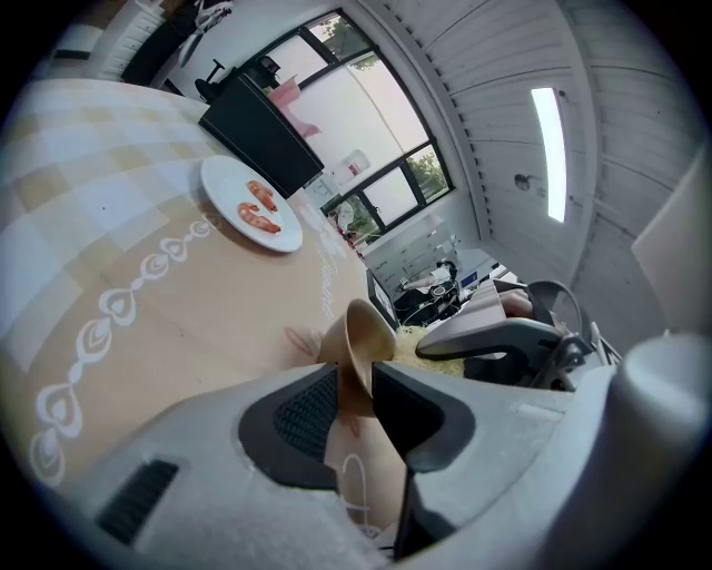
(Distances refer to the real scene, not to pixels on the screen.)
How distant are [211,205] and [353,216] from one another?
274.5 cm

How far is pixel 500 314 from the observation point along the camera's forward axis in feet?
0.335

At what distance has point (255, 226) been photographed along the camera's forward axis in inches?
6.26

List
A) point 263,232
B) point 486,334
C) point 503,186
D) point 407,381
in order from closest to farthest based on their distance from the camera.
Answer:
point 407,381 → point 486,334 → point 263,232 → point 503,186

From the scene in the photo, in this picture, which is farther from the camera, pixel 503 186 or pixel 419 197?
pixel 419 197

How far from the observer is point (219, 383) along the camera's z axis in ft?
0.214

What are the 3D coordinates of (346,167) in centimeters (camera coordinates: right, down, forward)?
(-12.5, -135.1, 182.0)

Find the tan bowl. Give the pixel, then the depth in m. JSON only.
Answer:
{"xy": [358, 334], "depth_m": 0.173}

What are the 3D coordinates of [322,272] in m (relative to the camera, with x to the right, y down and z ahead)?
(-0.054, -0.011, 0.260)

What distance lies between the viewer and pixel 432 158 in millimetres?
2261

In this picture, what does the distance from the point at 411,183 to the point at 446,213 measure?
2.654 ft

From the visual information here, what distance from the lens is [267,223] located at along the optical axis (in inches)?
6.87

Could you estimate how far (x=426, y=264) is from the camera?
8.647ft

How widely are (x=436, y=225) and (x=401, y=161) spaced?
1136 mm

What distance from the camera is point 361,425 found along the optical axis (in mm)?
132

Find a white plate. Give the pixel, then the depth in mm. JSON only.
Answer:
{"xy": [223, 183], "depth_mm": 140}

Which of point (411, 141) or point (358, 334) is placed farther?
point (411, 141)

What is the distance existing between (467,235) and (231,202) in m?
3.675

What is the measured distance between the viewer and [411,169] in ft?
7.724
